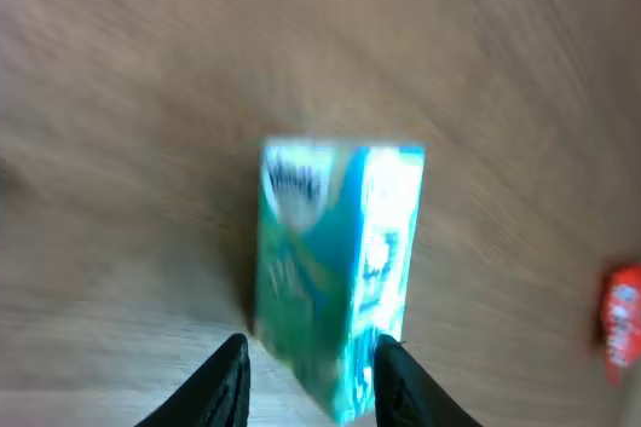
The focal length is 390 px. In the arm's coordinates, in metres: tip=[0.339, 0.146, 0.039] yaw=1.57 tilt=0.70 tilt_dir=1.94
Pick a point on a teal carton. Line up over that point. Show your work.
Teal carton: at (340, 270)
Where the gripper would land: (311, 352)
Offset right in the picture ≈ 0.006 m
Offset up in the picture ≈ 0.020 m
Picture right, in the arm's axes = (cos(yaw), sin(yaw)) = (cos(1.57), sin(1.57)) = (0.001, 1.000)
Picture up, in the arm's axes = (-sin(yaw), cos(yaw)) = (-1.000, 0.001)
Move = offset right * picture right + offset up * picture up = 0.006 * (0.001, 1.000) + 0.020 * (-1.000, 0.001) = (-0.020, 0.006) m
Goal = tip + move = (0.339, 0.146) + (-0.020, 0.006) = (0.319, 0.152) m
Distance to move = sqrt((-0.020)^2 + 0.006^2) = 0.021 m
Lined up before the move (within 0.02 m)? 0.021 >= 0.02, so no
